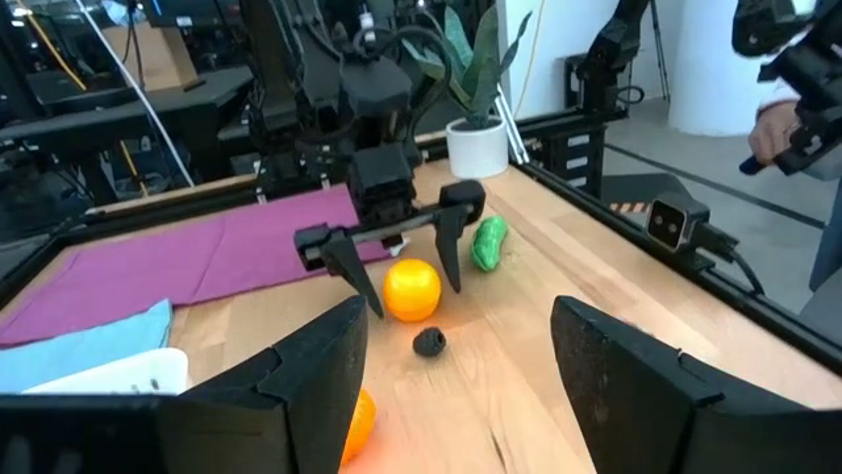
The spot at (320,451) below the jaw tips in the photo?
Yes.
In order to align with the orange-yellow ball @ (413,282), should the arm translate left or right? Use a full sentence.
Compared with the jaws, the orange-yellow ball @ (413,282) is off to the left.
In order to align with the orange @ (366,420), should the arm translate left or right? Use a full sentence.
Compared with the jaws, the orange @ (366,420) is off to the left.
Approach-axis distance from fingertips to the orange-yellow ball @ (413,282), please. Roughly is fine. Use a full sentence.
Only counting the approach direction, the orange-yellow ball @ (413,282) is forward of the fingertip plane by 25cm.
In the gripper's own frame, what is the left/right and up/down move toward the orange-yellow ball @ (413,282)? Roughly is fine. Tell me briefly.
Go 2cm left and 11cm down.
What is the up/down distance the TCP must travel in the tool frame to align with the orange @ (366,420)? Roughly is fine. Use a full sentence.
From the hand camera's perspective, the orange @ (366,420) is offset from the gripper centerline by 15cm down.
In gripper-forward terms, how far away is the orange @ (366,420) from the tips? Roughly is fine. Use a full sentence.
Looking down the gripper's axis, the fingertips are behind the orange @ (366,420) by 12cm.
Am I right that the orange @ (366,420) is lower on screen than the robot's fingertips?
Yes.
